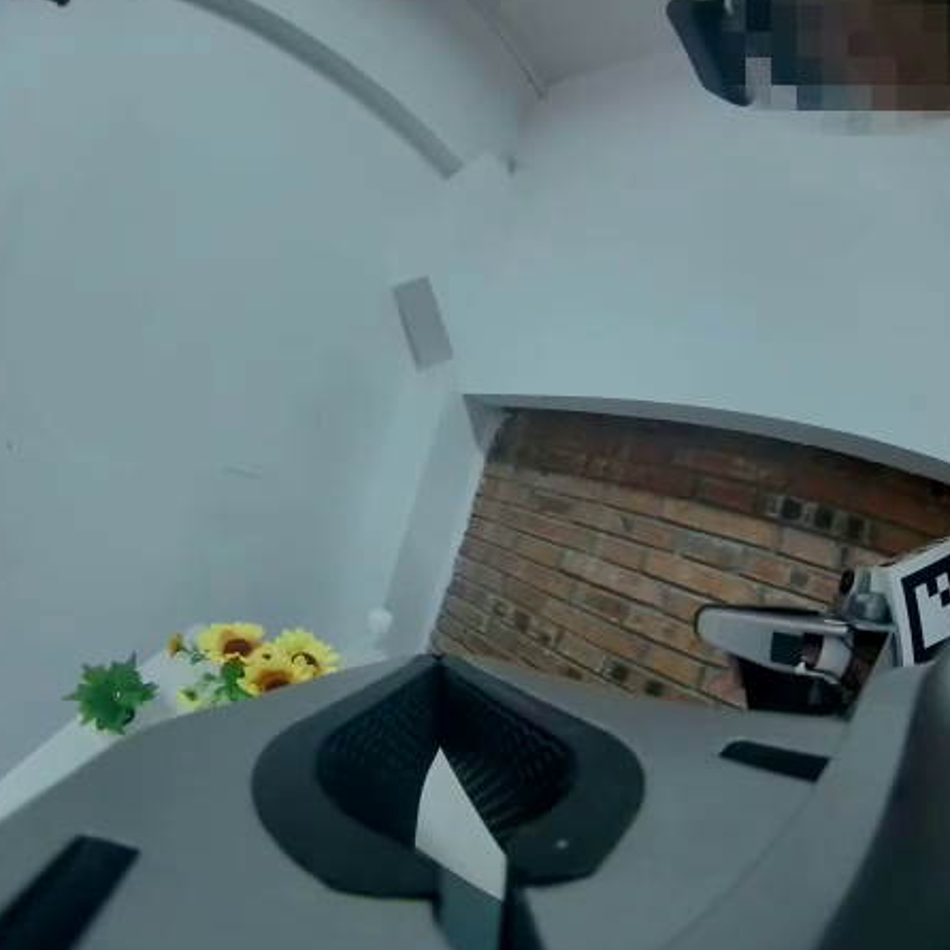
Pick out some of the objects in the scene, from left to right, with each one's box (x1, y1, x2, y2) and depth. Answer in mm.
yellow sunflower bouquet: [166, 622, 341, 711]; 310 mm
green leafy plant: [217, 660, 251, 703]; 303 mm

